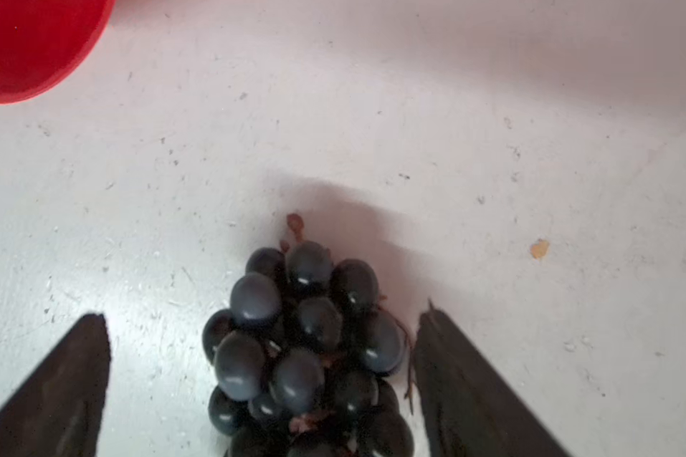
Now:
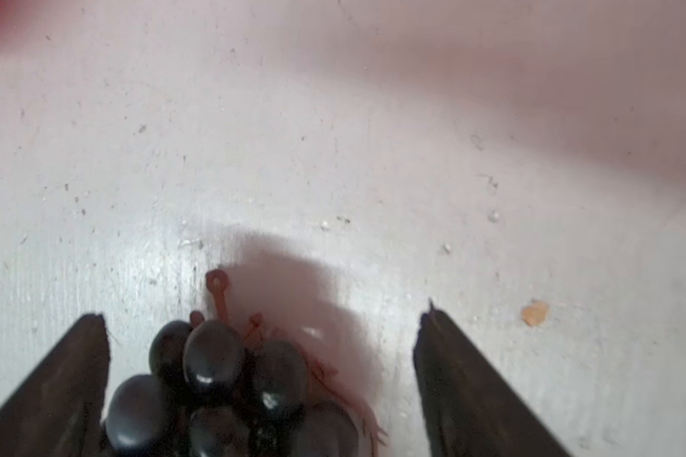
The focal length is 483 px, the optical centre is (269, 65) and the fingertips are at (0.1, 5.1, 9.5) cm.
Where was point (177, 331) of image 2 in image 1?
[268, 254]
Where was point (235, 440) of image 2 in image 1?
[332, 323]
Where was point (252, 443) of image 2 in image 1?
[340, 329]
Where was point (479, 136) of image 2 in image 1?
[509, 118]
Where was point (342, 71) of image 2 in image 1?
[416, 64]
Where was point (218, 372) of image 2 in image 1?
[316, 275]
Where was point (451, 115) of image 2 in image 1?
[491, 102]
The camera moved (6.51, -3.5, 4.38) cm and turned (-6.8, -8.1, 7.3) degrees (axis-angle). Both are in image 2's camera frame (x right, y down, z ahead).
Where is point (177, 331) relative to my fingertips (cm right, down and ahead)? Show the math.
In image 1: (268, 254)
Lens distortion: small
Without the rotation = (268, 254) rotated by (6.8, 8.1, -7.3) degrees = (355, 187)
Disparity in x = 355 - 177 = 178 px
Pixels from centre = 355 - 269 = 86 px
Depth = (focal length * move right - pixels from centre * move ahead) / disparity = (483 * 6.51 - 86 * 4.38) / 178 = (3144.33 - 376.68) / 178 = 2767.65 / 178 = 15.5 cm
Right of the camera ~ -3.0 cm
Down from the camera ~ 8.0 cm
Offset = (right, down, depth) - fingertips = (-3.0, 8.0, 15.5) - (0.1, 5.1, 9.5) = (-3.1, 2.9, 6.0) cm
Would the fingertips close on that exact spot? no
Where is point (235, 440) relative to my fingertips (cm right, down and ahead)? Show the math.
In image 1: (332, 323)
Lens distortion: small
Without the rotation = (332, 323) rotated by (6.8, 8.1, -7.3) degrees = (426, 247)
Disparity in y = 247 - 440 = -193 px
Pixels from centre = 247 - 65 = 182 px
Depth = (focal length * move down - pixels from centre * move ahead) / disparity = (483 * (-3.5) - 182 * 4.38) / (-193) = (-1690.5 - 797.16) / (-193) = -2487.66 / (-193) = 12.9 cm
Right of the camera ~ -0.9 cm
Down from the camera ~ 9.4 cm
Offset = (right, down, depth) - fingertips = (-0.9, 9.4, 12.9) - (0.1, 5.1, 9.5) = (-1.0, 4.3, 3.4) cm
Would the fingertips close on that exact spot? no
